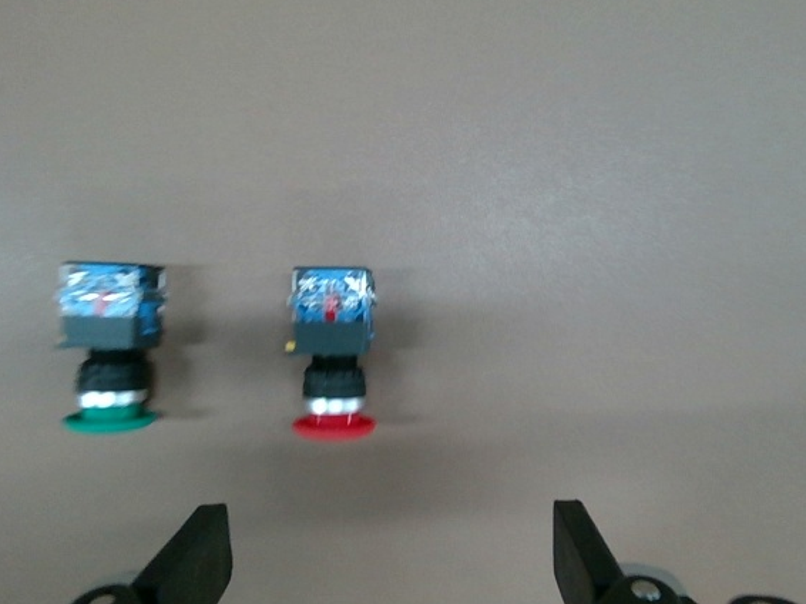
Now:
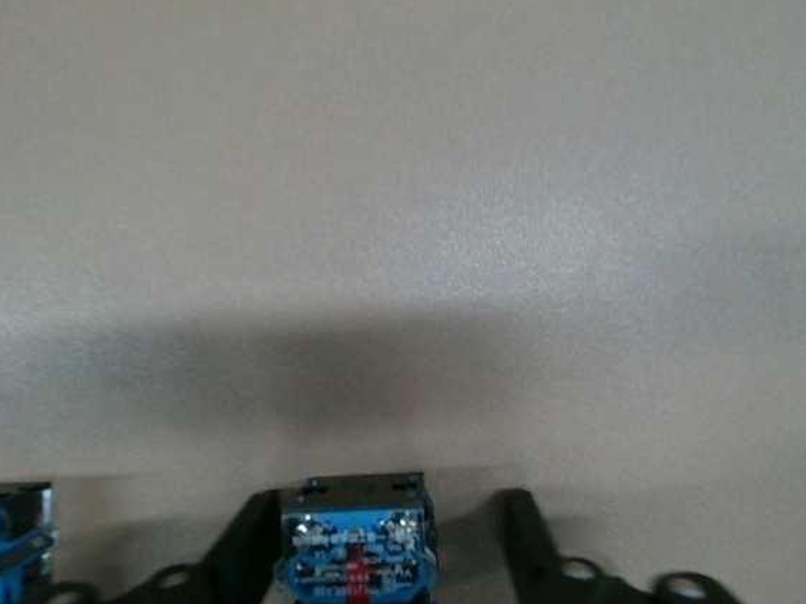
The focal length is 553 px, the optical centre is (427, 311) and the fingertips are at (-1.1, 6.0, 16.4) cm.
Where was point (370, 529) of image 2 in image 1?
[338, 280]
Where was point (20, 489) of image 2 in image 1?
[149, 266]
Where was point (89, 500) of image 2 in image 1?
[185, 278]
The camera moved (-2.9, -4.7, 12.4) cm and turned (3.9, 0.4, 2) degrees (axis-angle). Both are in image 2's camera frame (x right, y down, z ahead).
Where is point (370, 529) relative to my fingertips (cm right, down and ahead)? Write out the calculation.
Match in image 1: (338, 280)
Lens distortion: small
Without the rotation = (338, 280) rotated by (-3.9, -0.4, -2) degrees = (334, 321)
Disparity in y = 321 − 529 = -208 px
Pixels from centre = 321 − 311 = 10 px
Depth = (focal length × move down − pixels from centre × move ahead) / disparity = (553 × (-4.7) − 10 × 12.4) / (-208) = (-2599.1 − 124) / (-208) = -2723.1 / (-208) = 13.1 cm
Right of the camera = (x − centre x) × depth / focal length = (370 − 427) × 13.1 / 553 = -1.4 cm
Down from the camera = (y − centre y) × depth / focal length = (529 − 311) × 13.1 / 553 = 5.2 cm
Offset = (right, down, depth) − fingertips = (-1.4, 5.2, 13.1) − (-1.1, 6.0, 16.4) = (-0.3, -0.8, -3.3) cm
Between the fingers? maybe
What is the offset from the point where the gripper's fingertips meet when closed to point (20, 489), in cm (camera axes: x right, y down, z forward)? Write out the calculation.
Match in image 1: (149, 266)
Lens distortion: small
Without the rotation = (149, 266) rotated by (-3.9, -0.4, -2) degrees = (144, 313)
Disparity in y = 313 − 489 = -176 px
Pixels from centre = 313 − 311 = 2 px
Depth = (focal length × move down − pixels from centre × move ahead) / disparity = (553 × (-4.7) − 2 × 12.4) / (-176) = (-2599.1 − 24.8) / (-176) = -2623.9 / (-176) = 14.9 cm
Right of the camera ≈ -11.1 cm
Down from the camera ≈ 4.9 cm
Offset = (right, down, depth) − fingertips = (-11.1, 4.9, 14.9) − (-1.1, 6.0, 16.4) = (-10.0, -1.1, -1.5) cm
Between the fingers? no
